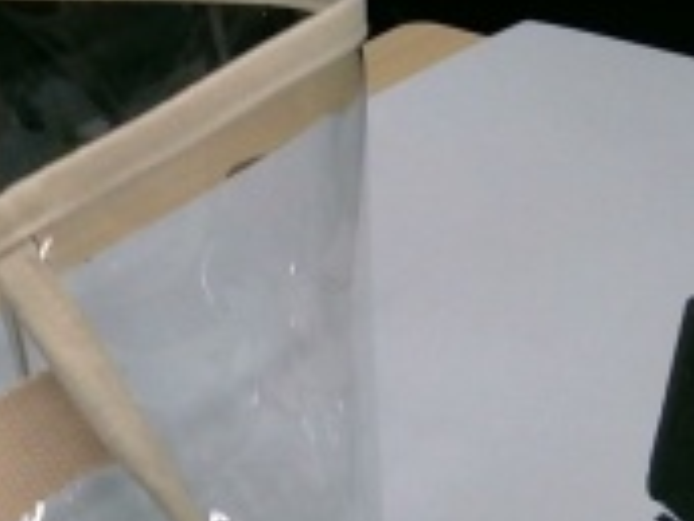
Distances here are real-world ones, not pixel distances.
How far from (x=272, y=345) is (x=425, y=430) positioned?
8.0cm

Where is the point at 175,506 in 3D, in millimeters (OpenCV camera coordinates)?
(-33, 48, 165)

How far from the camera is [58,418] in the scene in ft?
0.55

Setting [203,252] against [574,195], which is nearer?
[203,252]

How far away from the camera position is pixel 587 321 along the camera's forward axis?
0.42 meters

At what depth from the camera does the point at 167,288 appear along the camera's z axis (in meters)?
0.43

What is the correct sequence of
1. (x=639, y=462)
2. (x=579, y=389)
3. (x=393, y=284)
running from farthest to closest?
(x=393, y=284) → (x=579, y=389) → (x=639, y=462)

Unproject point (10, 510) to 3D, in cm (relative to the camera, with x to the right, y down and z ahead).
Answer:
(-6.8, 5.1, 16.5)

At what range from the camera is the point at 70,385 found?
0.16m

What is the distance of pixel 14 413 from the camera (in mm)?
166

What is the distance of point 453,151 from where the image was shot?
1.770 ft

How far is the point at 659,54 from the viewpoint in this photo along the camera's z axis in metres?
0.64

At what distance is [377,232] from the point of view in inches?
18.64

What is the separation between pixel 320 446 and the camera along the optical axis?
1.145 feet

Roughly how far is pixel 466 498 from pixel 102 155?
0.22 meters

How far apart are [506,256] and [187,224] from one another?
166 mm

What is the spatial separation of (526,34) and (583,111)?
119 millimetres

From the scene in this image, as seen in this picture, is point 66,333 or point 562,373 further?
point 562,373

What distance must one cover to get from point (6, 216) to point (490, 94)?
47.7 cm

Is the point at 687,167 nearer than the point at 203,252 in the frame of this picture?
No

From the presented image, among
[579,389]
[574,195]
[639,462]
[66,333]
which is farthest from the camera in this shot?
[574,195]

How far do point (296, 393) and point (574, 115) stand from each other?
11.50 inches

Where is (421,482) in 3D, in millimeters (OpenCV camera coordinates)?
(27, 84, 339)
